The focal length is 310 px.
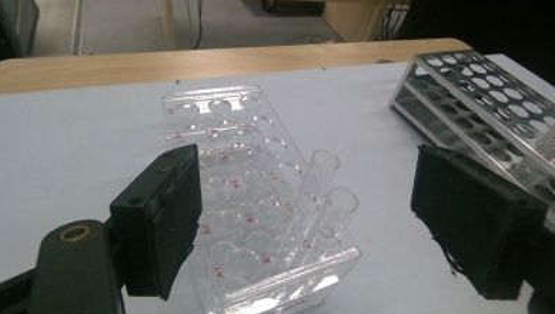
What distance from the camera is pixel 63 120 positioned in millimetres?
290

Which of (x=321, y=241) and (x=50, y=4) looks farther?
(x=50, y=4)

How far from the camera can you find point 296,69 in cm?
45.9

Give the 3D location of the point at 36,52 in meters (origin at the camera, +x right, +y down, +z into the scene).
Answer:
(-1.148, -0.500, 1.460)

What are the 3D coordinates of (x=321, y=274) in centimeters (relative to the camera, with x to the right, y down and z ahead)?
(2.3, 6.2, 16.2)

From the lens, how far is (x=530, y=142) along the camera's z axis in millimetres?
265

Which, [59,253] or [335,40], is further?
[335,40]

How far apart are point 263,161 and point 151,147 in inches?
5.34

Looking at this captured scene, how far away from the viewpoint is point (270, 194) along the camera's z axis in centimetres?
18.5

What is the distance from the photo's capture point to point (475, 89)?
0.314m

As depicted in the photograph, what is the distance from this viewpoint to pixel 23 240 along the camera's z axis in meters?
0.209

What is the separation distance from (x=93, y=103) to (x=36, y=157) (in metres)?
0.080

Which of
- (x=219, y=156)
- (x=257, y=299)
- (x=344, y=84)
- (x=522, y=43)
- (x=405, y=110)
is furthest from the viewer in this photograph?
(x=522, y=43)

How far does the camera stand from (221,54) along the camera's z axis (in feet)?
1.494

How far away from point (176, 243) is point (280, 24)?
2.212m

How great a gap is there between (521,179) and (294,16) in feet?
7.265

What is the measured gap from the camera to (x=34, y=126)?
11.02 inches
